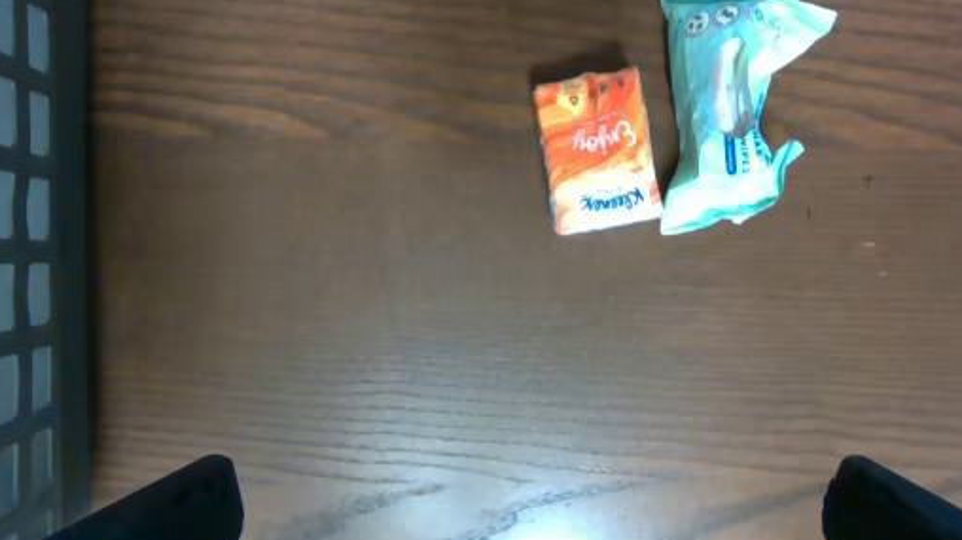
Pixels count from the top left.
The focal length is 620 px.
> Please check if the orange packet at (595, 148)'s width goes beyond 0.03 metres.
yes
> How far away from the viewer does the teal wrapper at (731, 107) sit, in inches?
about 11.3 inches
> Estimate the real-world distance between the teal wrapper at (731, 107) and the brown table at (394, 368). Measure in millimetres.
about 212 millimetres
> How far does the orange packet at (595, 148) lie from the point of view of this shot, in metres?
about 0.291 metres
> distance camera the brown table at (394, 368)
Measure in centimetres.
about 32.3 centimetres
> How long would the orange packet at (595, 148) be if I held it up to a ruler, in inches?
about 2.9 inches
